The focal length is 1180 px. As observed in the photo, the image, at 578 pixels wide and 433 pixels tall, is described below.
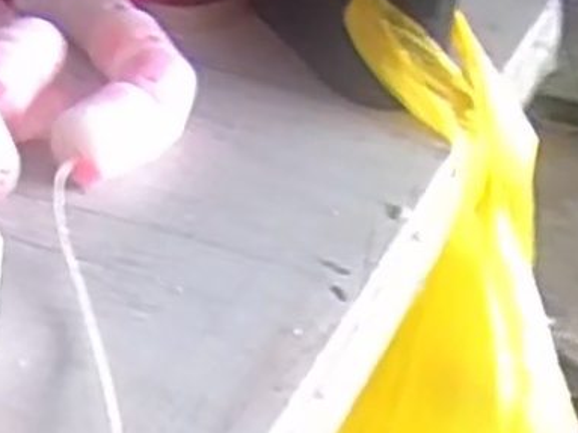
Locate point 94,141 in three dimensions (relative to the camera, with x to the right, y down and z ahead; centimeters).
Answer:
(-8.1, -3.1, 48.9)

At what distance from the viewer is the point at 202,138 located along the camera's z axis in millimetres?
556

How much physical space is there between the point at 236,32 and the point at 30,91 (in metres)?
0.162

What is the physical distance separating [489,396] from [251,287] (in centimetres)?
33.7

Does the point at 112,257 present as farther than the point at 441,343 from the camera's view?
No

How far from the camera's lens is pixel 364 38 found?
57.8 cm

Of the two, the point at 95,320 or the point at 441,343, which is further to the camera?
the point at 441,343

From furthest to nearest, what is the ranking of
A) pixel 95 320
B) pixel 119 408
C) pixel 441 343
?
pixel 441 343
pixel 95 320
pixel 119 408

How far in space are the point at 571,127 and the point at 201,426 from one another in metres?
1.733

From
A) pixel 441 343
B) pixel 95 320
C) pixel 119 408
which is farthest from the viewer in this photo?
pixel 441 343

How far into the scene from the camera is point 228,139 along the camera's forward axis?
1.839 feet

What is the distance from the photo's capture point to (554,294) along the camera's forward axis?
5.939 feet

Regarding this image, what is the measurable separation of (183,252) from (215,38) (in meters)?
0.214

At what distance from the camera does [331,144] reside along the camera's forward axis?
0.568 m

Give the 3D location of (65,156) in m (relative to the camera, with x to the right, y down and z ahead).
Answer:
(-0.094, -0.025, 0.491)

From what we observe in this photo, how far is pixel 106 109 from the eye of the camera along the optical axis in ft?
1.641

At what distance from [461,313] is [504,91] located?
13.4cm

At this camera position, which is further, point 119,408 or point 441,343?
point 441,343

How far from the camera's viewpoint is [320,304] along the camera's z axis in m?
0.450

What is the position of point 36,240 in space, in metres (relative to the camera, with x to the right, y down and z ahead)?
(-0.099, 0.010, 0.458)

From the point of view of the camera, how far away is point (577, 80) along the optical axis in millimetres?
1415

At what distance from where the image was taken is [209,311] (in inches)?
17.06

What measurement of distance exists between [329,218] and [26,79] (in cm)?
15.0
